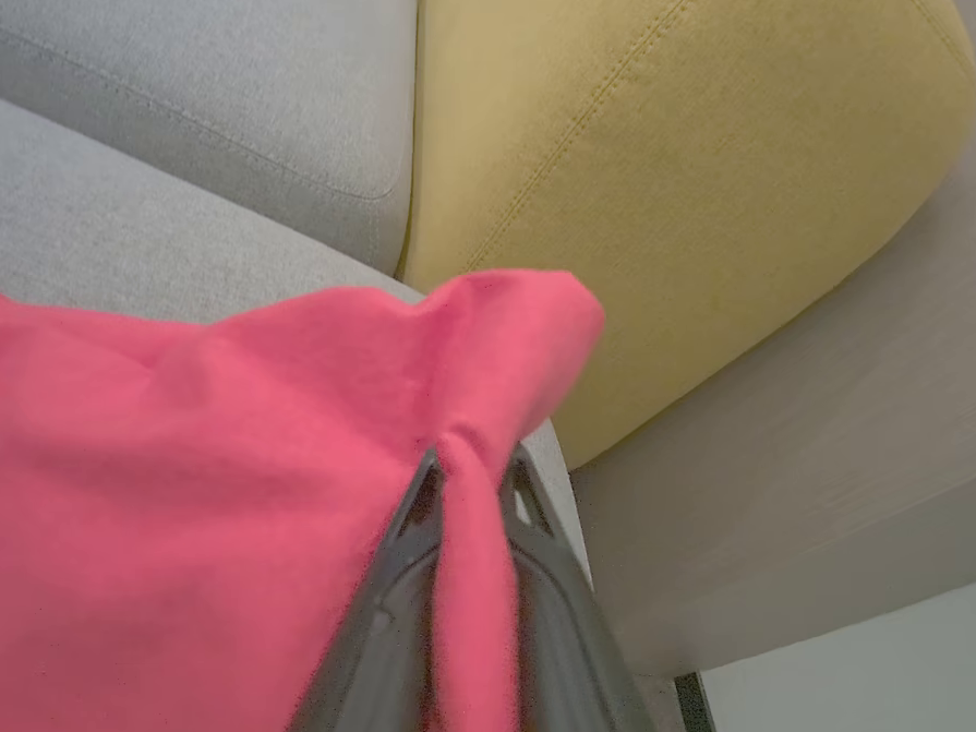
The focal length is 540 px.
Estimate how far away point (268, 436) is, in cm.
10.3
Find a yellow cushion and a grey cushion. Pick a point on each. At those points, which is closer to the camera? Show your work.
Yellow cushion: pixel (691, 134), depth ≈ 34.2 cm
Grey cushion: pixel (236, 78), depth ≈ 42.1 cm
Comparison: 34.2 < 42.1
Answer: yellow cushion
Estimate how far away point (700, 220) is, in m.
0.39
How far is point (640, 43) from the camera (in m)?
0.32
